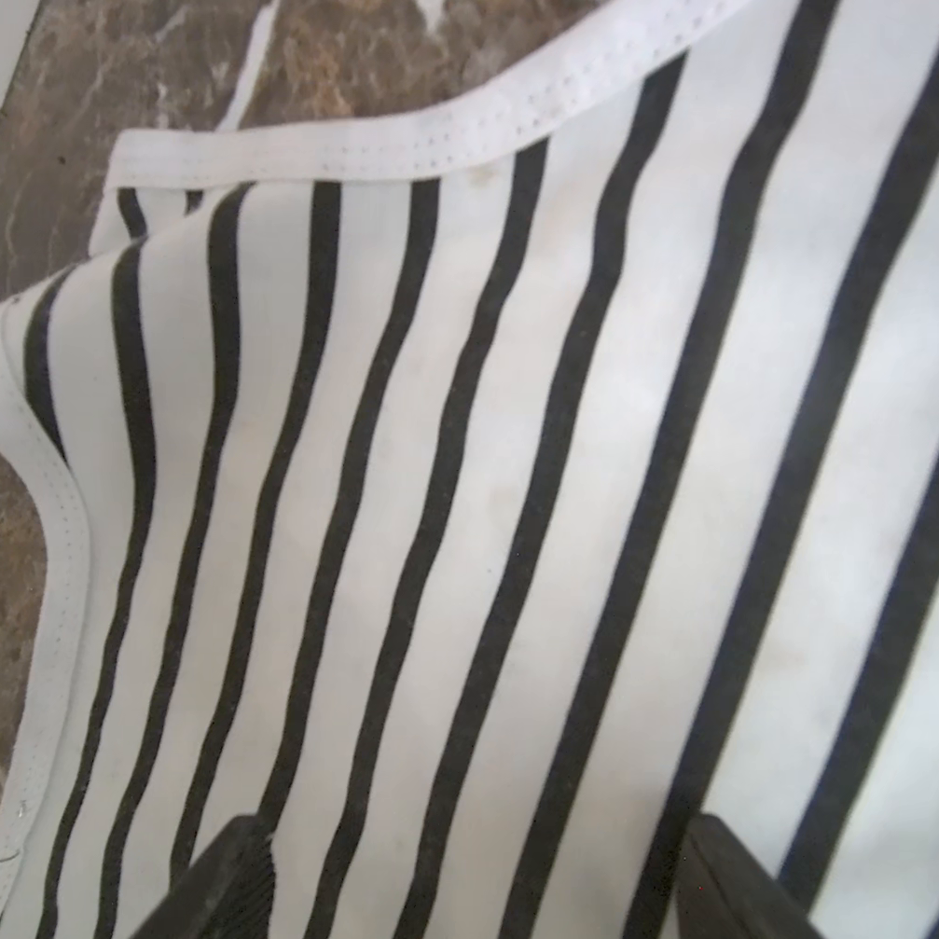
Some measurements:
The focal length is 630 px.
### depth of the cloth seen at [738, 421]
9.7 cm.

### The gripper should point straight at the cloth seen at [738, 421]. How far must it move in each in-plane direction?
4.1 cm to the right and 5.3 cm up should do it.

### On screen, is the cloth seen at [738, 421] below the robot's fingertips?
No.

